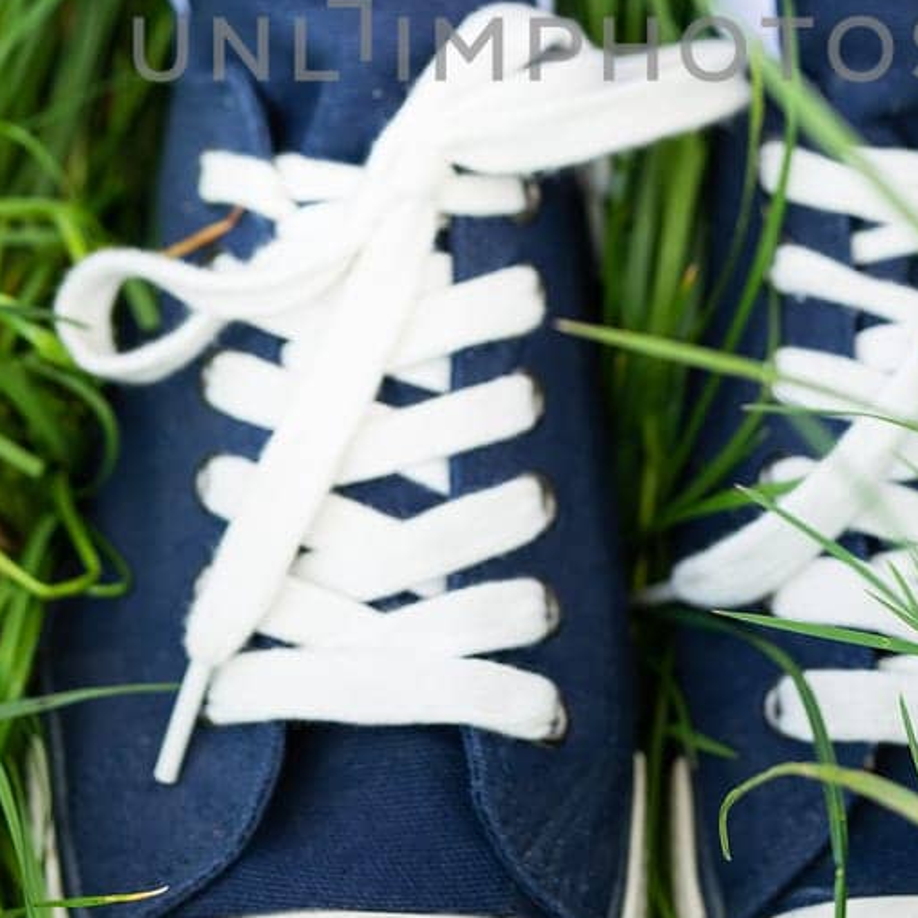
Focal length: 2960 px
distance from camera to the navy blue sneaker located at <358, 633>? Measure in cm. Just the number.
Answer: 46
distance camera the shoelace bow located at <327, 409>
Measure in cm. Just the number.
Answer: 47
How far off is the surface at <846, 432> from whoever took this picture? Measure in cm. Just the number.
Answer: 47
